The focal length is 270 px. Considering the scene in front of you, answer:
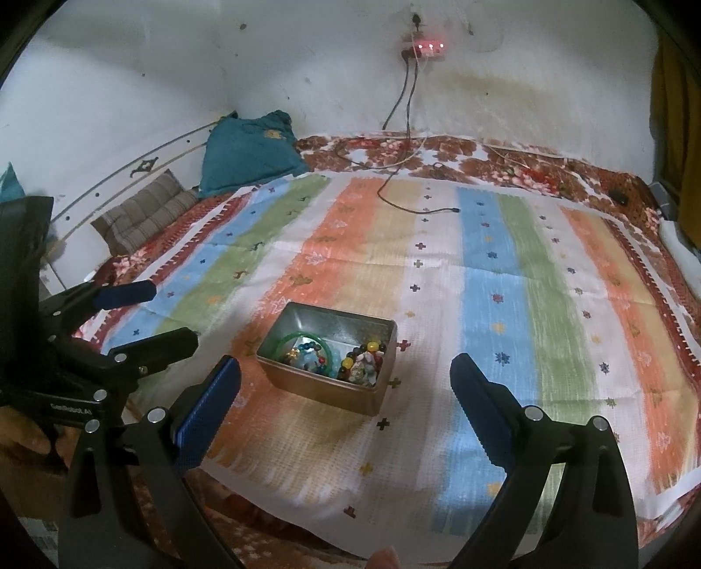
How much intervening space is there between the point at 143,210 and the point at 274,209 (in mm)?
487

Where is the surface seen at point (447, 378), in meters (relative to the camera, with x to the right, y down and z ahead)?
(0.118, 0.111, 0.298)

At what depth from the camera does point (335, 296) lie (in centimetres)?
42.9

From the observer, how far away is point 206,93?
0.907m

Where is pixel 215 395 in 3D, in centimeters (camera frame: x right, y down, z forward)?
(-4.9, 4.0, 8.4)

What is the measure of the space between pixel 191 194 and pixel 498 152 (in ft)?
3.735

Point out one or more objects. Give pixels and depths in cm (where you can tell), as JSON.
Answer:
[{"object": "green bangle", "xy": [302, 339]}, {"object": "open metal tin", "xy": [386, 350]}, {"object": "striped cushion", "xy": [145, 215], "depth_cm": 68.3}]

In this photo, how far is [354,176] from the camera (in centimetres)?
79.6

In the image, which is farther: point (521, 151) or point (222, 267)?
point (521, 151)

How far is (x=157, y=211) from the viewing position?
2.348 ft

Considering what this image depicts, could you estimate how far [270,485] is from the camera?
0.678 ft

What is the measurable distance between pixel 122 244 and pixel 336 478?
0.854 metres

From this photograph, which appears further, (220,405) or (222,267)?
(222,267)

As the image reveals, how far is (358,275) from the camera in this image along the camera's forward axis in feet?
1.517

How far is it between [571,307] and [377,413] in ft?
1.225

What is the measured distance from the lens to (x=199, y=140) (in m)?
0.958

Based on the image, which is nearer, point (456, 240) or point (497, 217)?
point (456, 240)

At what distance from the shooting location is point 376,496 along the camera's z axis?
200 mm
